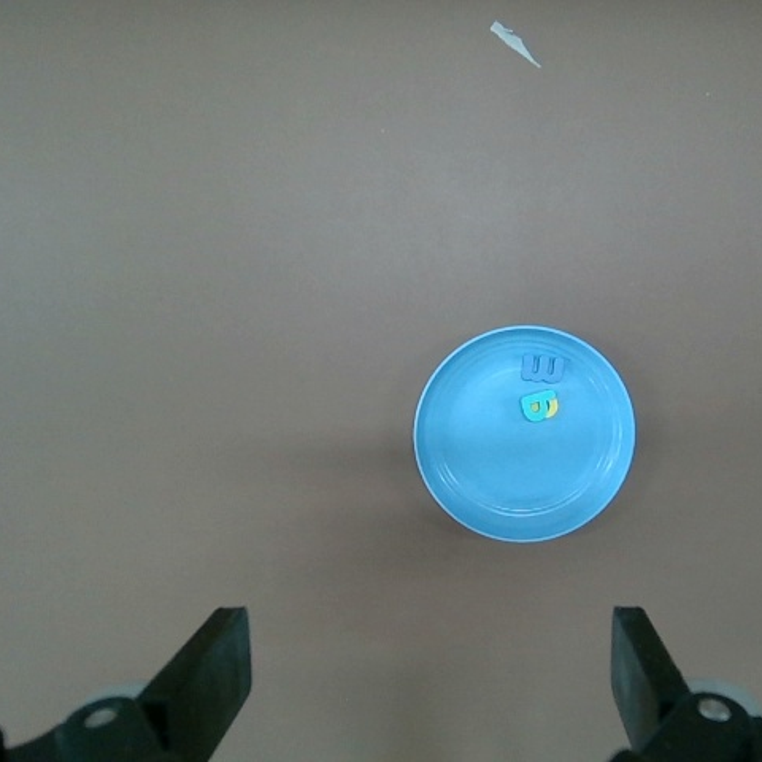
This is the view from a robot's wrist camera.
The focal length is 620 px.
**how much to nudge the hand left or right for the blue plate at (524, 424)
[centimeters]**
It's 5.8 cm right.

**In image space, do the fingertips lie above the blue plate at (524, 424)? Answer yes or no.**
No.

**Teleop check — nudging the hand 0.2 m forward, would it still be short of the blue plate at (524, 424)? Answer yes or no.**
Yes.

